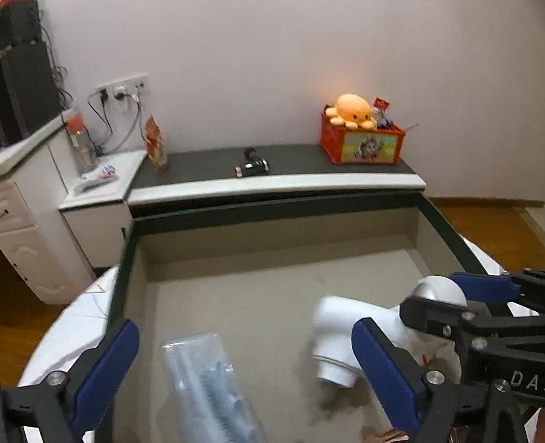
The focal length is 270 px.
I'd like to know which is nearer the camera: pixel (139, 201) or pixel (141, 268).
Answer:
pixel (141, 268)
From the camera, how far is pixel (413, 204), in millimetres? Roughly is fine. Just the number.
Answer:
260
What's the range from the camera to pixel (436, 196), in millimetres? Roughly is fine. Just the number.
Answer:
1588
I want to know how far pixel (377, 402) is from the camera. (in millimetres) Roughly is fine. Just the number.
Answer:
150
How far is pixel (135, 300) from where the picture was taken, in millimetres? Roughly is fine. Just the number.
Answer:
182
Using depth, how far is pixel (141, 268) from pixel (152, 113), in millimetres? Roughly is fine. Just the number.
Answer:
1059
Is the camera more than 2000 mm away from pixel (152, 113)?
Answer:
no
